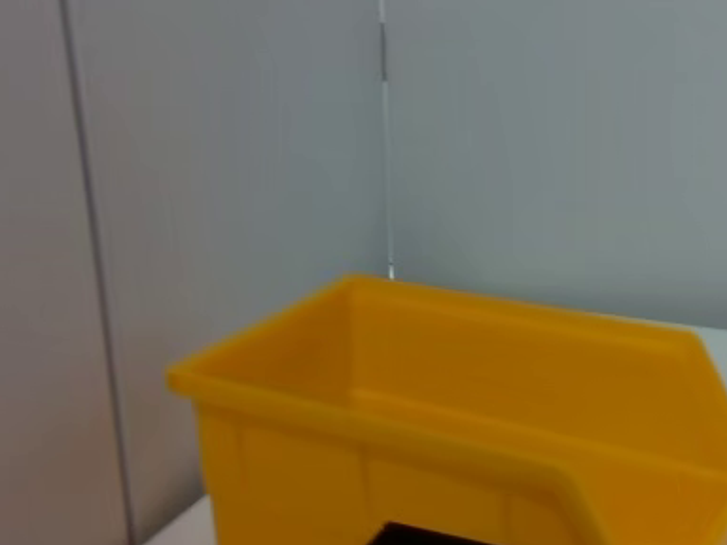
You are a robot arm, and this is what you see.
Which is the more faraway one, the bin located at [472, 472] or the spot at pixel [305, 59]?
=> The spot at pixel [305, 59]
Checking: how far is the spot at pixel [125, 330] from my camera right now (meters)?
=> 0.572 m
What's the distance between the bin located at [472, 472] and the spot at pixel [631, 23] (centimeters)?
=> 50.2 cm
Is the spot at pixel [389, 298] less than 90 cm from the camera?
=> Yep
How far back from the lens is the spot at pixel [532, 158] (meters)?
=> 0.879 m
